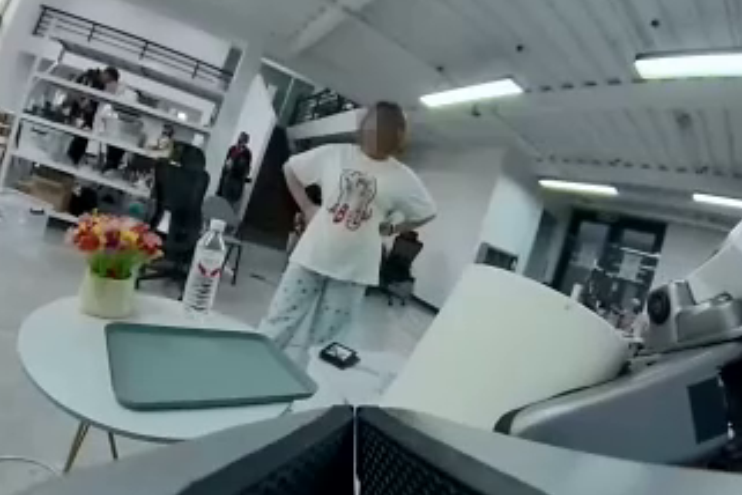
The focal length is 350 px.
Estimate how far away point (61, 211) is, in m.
2.704
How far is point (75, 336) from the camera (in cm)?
47.0
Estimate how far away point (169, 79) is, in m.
3.284
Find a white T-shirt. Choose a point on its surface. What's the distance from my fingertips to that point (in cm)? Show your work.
Where the fingertips would meet: pixel (377, 400), depth ≈ 11.0 cm
White T-shirt: pixel (364, 193), depth ≈ 155.5 cm
Ahead = object depth - fingertip depth = 155.5 - 11.0 = 144.5 cm
Right of the fingertips ≈ 3.9 cm
Down from the fingertips ≈ -26.1 cm
Distance = sqrt(ahead^2 + right^2 + down^2) = sqrt(144.5^2 + 3.9^2 + (-26.1)^2) = 146.9 cm
